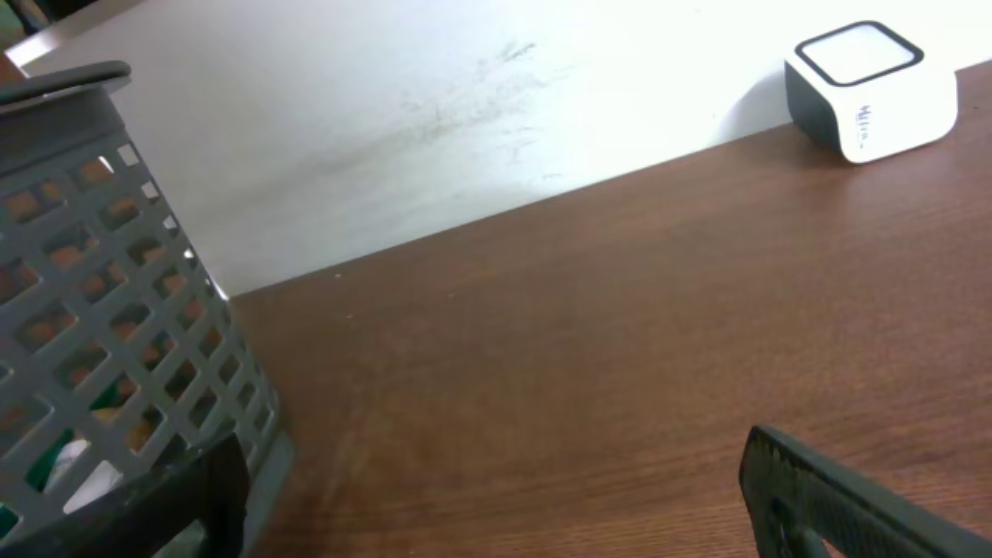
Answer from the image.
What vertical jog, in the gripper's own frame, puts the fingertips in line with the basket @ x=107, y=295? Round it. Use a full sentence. The TCP, moving up or down in gripper coordinates to center on the basket @ x=107, y=295, needs to go 5 cm down.
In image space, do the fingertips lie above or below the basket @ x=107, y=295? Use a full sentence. The fingertips appear below the basket @ x=107, y=295 in the shot.
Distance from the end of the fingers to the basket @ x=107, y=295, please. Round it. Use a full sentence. The separation between the fingertips and the basket @ x=107, y=295 measures 25 cm.
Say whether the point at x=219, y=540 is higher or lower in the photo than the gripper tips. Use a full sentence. In the photo, the point at x=219, y=540 appears lower than the gripper tips.
